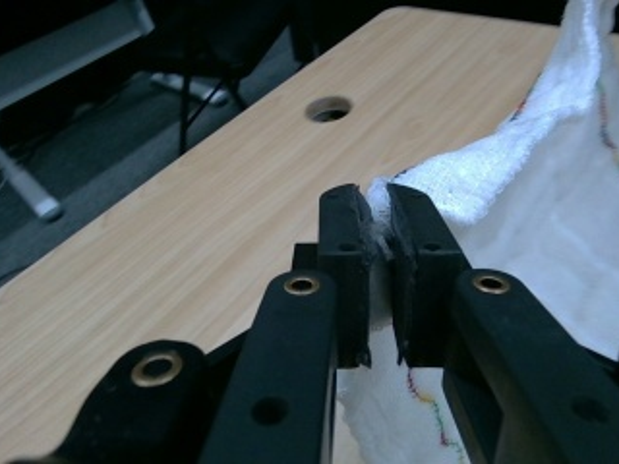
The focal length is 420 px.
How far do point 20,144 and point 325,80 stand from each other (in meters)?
1.87

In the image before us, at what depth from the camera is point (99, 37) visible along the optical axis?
1757 millimetres

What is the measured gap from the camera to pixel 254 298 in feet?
0.95

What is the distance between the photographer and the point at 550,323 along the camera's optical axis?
0.06 metres

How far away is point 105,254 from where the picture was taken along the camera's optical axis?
35.4 centimetres

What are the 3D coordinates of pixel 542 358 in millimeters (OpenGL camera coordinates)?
(33, -18, -56)

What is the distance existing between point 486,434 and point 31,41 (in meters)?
2.03

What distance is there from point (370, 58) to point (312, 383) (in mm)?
498

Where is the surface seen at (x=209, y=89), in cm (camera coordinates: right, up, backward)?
(-41.0, 59.1, -178.0)

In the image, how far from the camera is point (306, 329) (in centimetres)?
6.6

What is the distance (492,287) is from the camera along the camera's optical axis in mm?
75

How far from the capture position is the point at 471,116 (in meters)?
0.38

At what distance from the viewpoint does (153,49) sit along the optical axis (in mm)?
1242

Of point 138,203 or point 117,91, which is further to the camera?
point 117,91

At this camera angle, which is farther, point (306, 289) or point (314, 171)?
point (314, 171)

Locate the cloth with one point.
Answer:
(560, 223)

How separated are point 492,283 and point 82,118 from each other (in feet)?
7.48

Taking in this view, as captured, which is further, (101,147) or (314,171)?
(101,147)
